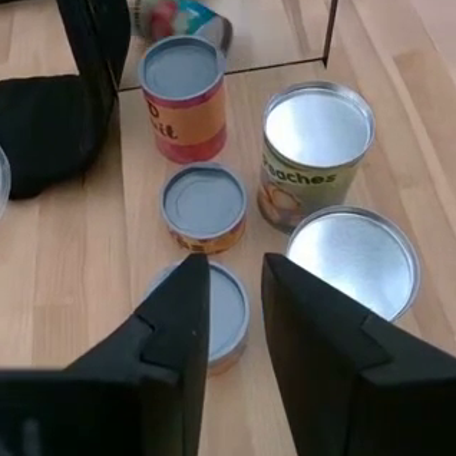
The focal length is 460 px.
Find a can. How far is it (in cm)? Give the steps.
Position in the image: (317, 131)
Edge pixels: (262, 153), (359, 161)
Size in the image = sqrt((359 - 262)^2 + (161 - 153)^2) = 97 px
True size: about 5.9 cm
Distance = focal length * true size / size in the image = 460 * 5.9 / 97 = 28.0 cm
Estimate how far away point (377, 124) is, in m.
0.456
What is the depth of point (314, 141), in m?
0.285
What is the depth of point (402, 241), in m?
0.247
